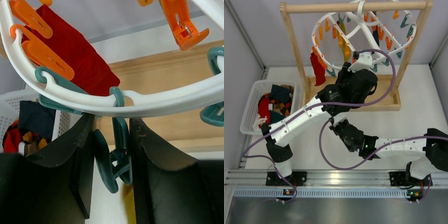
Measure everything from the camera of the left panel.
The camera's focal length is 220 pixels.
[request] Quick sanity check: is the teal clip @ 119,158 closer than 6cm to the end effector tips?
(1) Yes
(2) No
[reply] 1
